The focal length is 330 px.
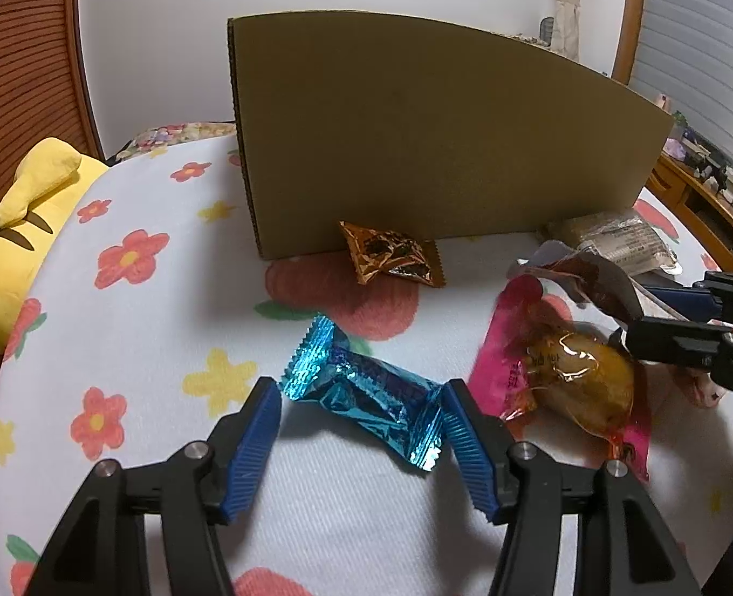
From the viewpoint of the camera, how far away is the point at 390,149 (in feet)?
0.443

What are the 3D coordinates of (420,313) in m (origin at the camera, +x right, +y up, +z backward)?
(0.026, -0.007, -0.154)

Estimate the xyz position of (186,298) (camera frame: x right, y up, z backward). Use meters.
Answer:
(-0.090, 0.000, -0.149)

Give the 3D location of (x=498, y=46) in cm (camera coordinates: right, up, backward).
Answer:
(5.5, 10.5, -10.0)

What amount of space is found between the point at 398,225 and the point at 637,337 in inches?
5.06

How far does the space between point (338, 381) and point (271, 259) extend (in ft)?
0.300

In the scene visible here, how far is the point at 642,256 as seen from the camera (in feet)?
0.528

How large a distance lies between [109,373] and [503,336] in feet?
0.581

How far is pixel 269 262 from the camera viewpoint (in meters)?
0.169

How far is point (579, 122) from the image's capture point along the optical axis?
0.448 feet

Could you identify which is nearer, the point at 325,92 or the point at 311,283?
the point at 325,92

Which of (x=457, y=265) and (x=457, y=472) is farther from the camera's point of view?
(x=457, y=265)

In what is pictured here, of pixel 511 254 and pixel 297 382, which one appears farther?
pixel 511 254

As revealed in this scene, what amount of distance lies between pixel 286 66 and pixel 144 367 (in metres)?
0.136

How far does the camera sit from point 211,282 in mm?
157

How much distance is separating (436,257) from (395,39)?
0.379 feet

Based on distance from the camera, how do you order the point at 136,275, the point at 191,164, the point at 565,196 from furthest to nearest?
the point at 191,164, the point at 565,196, the point at 136,275

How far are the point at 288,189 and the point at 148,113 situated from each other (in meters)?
2.057

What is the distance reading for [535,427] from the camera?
118 millimetres

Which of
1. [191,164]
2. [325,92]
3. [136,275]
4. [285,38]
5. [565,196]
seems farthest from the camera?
[191,164]

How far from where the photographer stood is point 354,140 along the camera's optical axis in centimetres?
12.7

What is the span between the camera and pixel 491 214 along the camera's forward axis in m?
0.182

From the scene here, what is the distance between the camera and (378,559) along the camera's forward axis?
0.084m
